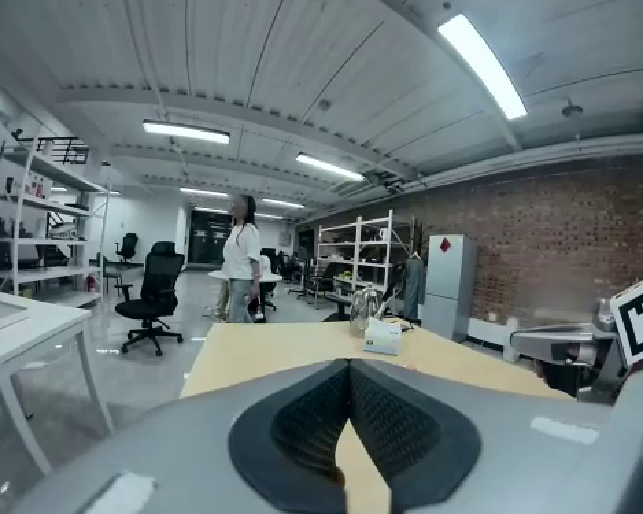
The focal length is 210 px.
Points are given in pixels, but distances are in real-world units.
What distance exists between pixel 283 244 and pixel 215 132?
3620 mm

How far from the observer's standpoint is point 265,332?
0.84 metres

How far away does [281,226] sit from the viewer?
5662 mm

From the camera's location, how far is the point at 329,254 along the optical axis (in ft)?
17.95

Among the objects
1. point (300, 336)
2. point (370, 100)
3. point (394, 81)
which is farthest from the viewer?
point (370, 100)

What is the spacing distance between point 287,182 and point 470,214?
13.199 feet

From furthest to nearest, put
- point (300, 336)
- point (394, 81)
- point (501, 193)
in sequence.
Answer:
point (501, 193) > point (394, 81) > point (300, 336)

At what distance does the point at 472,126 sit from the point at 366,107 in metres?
1.36

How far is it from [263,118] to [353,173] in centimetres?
156.9

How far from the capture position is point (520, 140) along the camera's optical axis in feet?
5.77

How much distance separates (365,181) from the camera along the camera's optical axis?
13.195 ft

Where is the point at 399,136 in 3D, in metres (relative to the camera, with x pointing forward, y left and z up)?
(2.562, -1.069, 1.721)

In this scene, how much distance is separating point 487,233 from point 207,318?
429.5 cm

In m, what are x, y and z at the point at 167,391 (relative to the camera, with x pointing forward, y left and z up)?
(1.221, 1.179, -0.991)

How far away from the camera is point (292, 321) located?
316.5 cm

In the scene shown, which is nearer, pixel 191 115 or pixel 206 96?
pixel 206 96

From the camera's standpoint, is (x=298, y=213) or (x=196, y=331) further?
(x=298, y=213)

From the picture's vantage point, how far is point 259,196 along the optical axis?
5380 millimetres

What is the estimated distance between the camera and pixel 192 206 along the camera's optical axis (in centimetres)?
529.8

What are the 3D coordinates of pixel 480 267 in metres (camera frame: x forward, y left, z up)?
(2.497, -2.296, -0.152)

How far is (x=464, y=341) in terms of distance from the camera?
8.165ft

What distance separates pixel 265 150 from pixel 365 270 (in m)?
3.16

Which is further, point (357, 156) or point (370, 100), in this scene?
point (357, 156)
